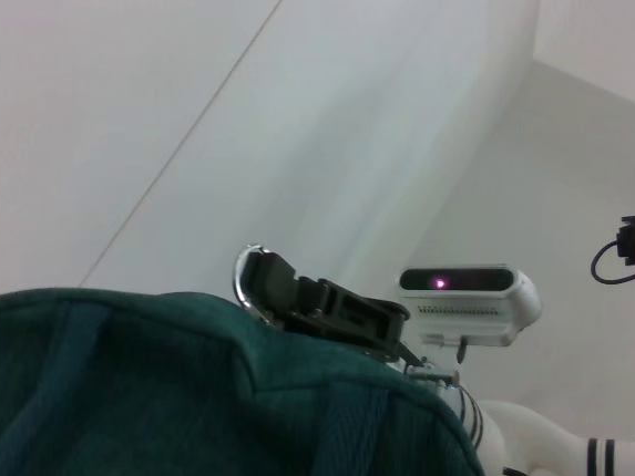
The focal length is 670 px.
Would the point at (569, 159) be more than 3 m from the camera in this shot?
No.

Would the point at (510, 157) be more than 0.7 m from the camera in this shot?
Yes.

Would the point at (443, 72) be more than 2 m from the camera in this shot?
No.

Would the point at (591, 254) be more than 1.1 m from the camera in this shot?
Yes.

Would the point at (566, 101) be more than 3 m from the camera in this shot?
No.

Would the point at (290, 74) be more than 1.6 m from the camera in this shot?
No.

